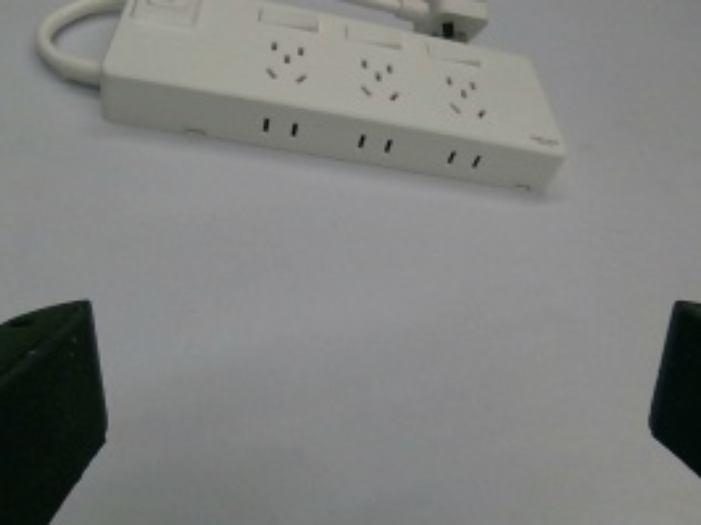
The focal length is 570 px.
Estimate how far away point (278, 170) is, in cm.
25.5
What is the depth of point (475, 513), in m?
0.184
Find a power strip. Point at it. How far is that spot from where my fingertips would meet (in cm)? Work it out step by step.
Where the fingertips would meet: pixel (391, 327), depth: about 11.2 cm
Power strip: pixel (249, 72), depth: about 25.3 cm
Forward = object depth - fingertip depth = 25.3 - 11.2 = 14.1 cm
Right of the fingertips: about -5.0 cm
Down from the fingertips: about -11.0 cm
Straight-line distance = sqrt(forward^2 + right^2 + down^2) = sqrt(14.1^2 + (-5.0)^2 + (-11.0)^2) = 18.6 cm
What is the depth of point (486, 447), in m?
0.198
